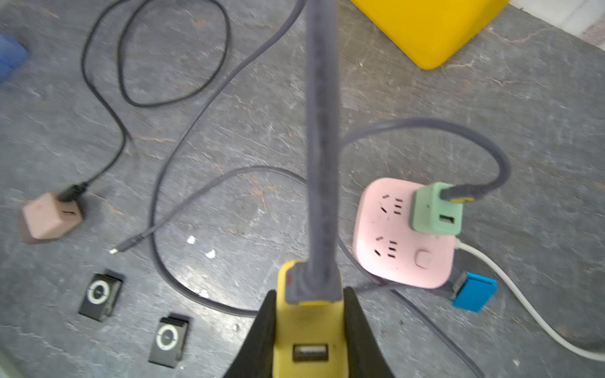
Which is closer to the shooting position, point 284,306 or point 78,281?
point 284,306

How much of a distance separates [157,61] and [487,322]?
1.697 ft

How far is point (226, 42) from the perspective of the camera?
310 mm

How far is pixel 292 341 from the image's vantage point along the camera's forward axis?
76 mm

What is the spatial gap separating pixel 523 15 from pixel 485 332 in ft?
1.30

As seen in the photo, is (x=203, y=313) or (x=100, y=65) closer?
(x=203, y=313)

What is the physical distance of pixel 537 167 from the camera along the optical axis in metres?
0.26

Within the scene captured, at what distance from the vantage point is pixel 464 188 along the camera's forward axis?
6.12 inches

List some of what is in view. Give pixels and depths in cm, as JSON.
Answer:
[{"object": "yellow box", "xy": [425, 25], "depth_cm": 24.1}, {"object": "pink power strip", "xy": [386, 229], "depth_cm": 22.0}, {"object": "charger", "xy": [308, 327], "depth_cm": 7.7}]

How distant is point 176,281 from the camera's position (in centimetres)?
24.7

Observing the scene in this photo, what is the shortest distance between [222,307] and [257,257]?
0.06 metres

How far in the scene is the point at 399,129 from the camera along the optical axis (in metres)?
0.27

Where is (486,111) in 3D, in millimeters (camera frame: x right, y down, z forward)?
(231, -86, 274)

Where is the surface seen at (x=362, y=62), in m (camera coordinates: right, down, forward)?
(0.077, -0.157, 0.295)

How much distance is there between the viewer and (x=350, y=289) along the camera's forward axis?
9.3cm

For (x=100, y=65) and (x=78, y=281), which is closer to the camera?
(x=78, y=281)

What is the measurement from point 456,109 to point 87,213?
1.596ft

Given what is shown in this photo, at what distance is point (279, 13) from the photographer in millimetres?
318
